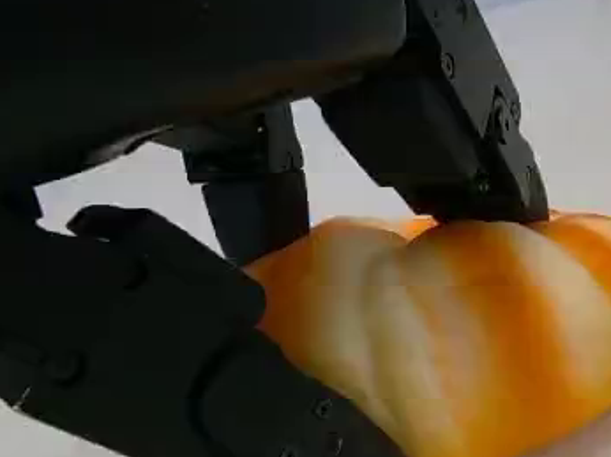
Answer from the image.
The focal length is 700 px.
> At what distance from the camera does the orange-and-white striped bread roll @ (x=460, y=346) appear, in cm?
About 13.1 cm from the camera.
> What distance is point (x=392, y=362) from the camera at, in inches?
About 5.1 in from the camera.
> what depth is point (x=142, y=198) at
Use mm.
It's about 412 mm away.
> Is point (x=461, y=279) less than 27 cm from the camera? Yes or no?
yes
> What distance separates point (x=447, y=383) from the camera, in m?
0.129 m from the camera.
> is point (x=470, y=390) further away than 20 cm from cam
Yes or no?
no
